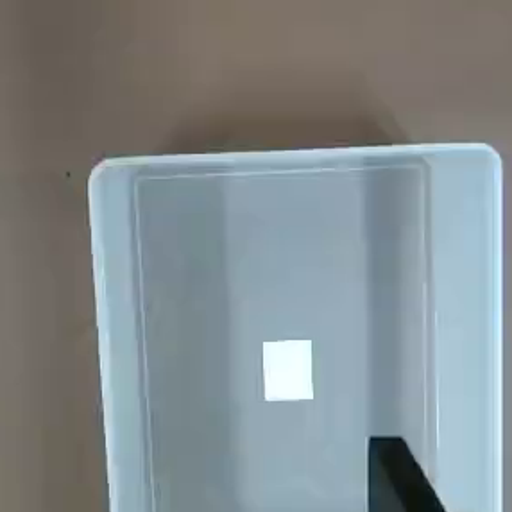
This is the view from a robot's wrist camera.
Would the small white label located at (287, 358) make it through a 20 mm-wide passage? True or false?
False
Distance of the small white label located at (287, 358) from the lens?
51.0 cm
